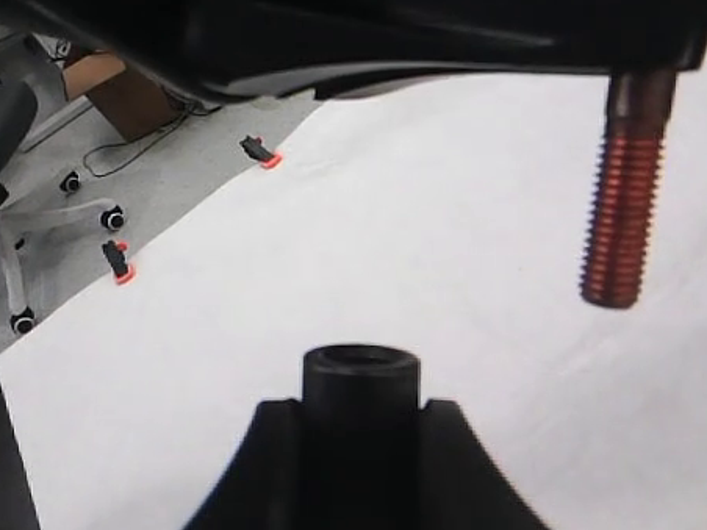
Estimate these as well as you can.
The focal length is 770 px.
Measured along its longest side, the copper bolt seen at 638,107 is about 35 mm.
